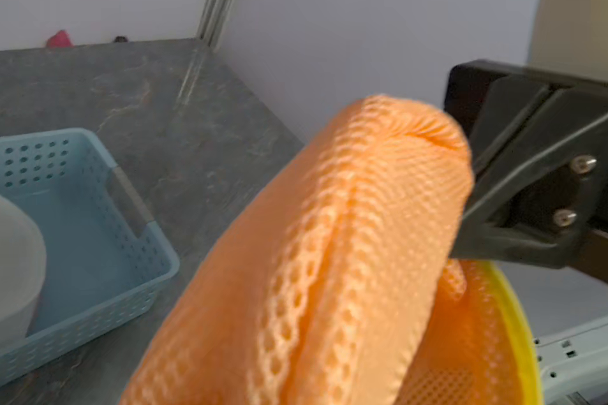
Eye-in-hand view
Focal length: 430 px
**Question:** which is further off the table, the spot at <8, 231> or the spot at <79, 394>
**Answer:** Of the spot at <8, 231> and the spot at <79, 394>, the spot at <8, 231> is higher.

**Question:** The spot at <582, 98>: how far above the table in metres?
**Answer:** The spot at <582, 98> is 0.417m above the table.

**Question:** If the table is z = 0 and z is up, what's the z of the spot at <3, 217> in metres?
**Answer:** Relative to the table, the height of the spot at <3, 217> is 0.050m.

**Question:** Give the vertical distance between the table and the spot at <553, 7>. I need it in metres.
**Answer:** The spot at <553, 7> is 0.430m above the table.

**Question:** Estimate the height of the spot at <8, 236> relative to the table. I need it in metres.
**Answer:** Measured up from the table, the spot at <8, 236> is at 0.044m.

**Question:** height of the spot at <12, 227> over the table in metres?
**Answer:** The spot at <12, 227> is 0.048m above the table.

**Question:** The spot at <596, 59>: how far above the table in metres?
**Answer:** Relative to the table, the height of the spot at <596, 59> is 0.425m.

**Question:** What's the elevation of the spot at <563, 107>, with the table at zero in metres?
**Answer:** Measured up from the table, the spot at <563, 107> is at 0.413m.

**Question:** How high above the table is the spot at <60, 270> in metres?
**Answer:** The spot at <60, 270> is 0.000m above the table.

